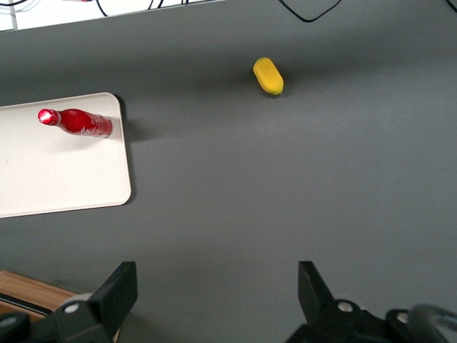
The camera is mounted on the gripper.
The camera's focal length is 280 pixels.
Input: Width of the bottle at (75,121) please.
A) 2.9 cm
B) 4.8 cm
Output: B
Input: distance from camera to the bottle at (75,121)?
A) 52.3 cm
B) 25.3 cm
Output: A
